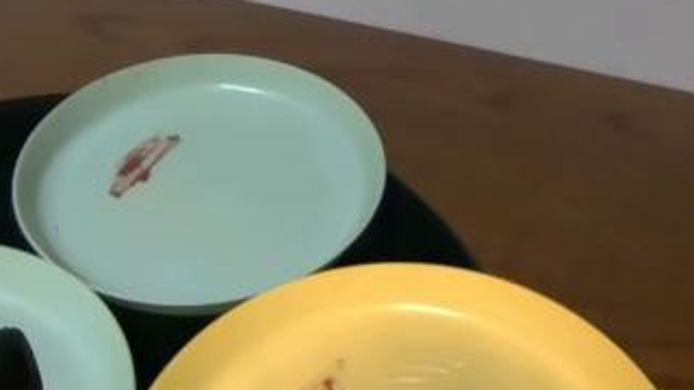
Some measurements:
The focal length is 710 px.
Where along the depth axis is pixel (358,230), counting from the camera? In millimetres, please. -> roughly 351 millimetres
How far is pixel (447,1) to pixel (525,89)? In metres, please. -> roughly 0.104 metres
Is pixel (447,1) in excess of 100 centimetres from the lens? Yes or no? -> no
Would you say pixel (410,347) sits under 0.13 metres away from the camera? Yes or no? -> no
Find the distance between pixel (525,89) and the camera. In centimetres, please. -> roughly 57.3 centimetres
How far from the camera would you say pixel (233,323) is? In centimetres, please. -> roughly 29.2 centimetres
